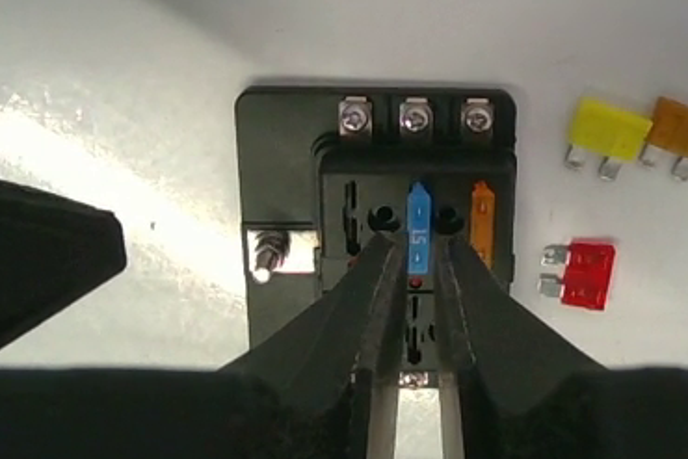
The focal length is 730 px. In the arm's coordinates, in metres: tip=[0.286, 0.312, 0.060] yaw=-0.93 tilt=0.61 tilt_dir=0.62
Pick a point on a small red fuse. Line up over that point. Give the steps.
Small red fuse: at (586, 259)
Going straight down, the gripper lands at: (407, 214)
Error right in the image: about 0.047 m
Error up in the image: about -0.022 m
Image right, in the arm's axes = (cos(yaw), sin(yaw)) = (cos(-0.93), sin(-0.93)) = (0.598, -0.802)
Image up, in the arm's axes = (-sin(yaw), cos(yaw)) = (0.802, 0.598)
Move = error right * image right + error up * image up = 0.047 * (0.598, -0.802) + (-0.022) * (0.802, 0.598) = (0.010, -0.051) m
New position = tip + move = (0.286, 0.312) + (0.010, -0.051) = (0.296, 0.261) m
Distance to move = sqrt(0.010^2 + (-0.051)^2) = 0.052 m
Lined up already (within 0.02 m)? 0.052 >= 0.02, so no
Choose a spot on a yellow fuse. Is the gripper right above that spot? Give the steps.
Yellow fuse: at (610, 132)
Going straight down, the gripper lands at: (407, 214)
Error right in the image: about 0.051 m
Error up in the image: about 0.015 m
Image right, in the arm's axes = (cos(yaw), sin(yaw)) = (cos(-0.93), sin(-0.93)) = (0.598, -0.802)
Image up, in the arm's axes = (-sin(yaw), cos(yaw)) = (0.802, 0.598)
Move = error right * image right + error up * image up = 0.051 * (0.598, -0.802) + 0.015 * (0.802, 0.598) = (0.043, -0.032) m
New position = tip + move = (0.286, 0.312) + (0.043, -0.032) = (0.329, 0.280) m
Distance to move = sqrt(0.043^2 + (-0.032)^2) = 0.054 m
Lined up (within 0.02 m)? 0.054 >= 0.02, so no
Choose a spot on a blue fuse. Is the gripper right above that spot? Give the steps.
Blue fuse: at (417, 201)
Going straight down, the gripper lands at: (407, 214)
Error right in the image: about 0.002 m
Error up in the image: about 0.003 m
Image right, in the arm's axes = (cos(yaw), sin(yaw)) = (cos(-0.93), sin(-0.93)) = (0.598, -0.802)
Image up, in the arm's axes = (-sin(yaw), cos(yaw)) = (0.802, 0.598)
Move = error right * image right + error up * image up = 0.002 * (0.598, -0.802) + 0.003 * (0.802, 0.598) = (0.004, 0.000) m
New position = tip + move = (0.286, 0.312) + (0.004, 0.000) = (0.290, 0.312) m
Distance to move = sqrt(0.004^2 + 0.000^2) = 0.004 m
Lined up (within 0.02 m)? 0.004 < 0.02, so yes
